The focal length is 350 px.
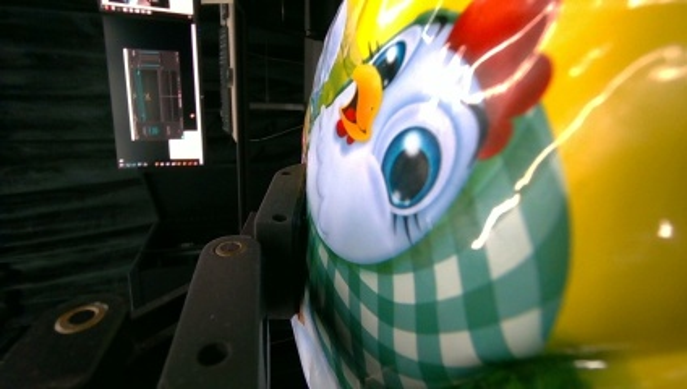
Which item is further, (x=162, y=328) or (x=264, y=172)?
(x=264, y=172)

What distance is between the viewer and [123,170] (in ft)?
4.96

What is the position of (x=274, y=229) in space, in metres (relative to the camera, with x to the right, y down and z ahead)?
(-0.019, 0.010, 0.097)

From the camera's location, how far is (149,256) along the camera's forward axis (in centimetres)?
155.0

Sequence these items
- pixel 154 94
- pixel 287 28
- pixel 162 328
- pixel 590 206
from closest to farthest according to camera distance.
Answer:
1. pixel 590 206
2. pixel 162 328
3. pixel 287 28
4. pixel 154 94

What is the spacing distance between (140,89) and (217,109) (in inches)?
12.70

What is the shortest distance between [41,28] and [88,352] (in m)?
2.20

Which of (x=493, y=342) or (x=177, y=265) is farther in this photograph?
(x=177, y=265)

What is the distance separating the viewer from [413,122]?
2.49 inches

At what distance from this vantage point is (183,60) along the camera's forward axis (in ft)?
4.81

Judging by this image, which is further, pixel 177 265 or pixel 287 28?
pixel 177 265

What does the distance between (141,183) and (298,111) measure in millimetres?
949

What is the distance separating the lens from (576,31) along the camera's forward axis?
0.04m

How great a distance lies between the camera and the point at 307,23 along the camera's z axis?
1.23 meters

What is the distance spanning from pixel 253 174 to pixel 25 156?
3.676 ft

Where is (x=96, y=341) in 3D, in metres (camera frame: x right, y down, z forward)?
(-0.044, 0.026, 0.063)

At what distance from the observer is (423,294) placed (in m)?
0.06

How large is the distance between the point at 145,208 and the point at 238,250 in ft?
6.96

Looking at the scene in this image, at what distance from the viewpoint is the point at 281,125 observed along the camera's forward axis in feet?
6.02

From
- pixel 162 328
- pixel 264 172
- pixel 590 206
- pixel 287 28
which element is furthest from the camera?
pixel 264 172

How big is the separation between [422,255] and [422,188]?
1.2 cm

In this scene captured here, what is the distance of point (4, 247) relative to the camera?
5.796ft

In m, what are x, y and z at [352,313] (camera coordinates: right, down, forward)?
(0.002, 0.026, 0.077)
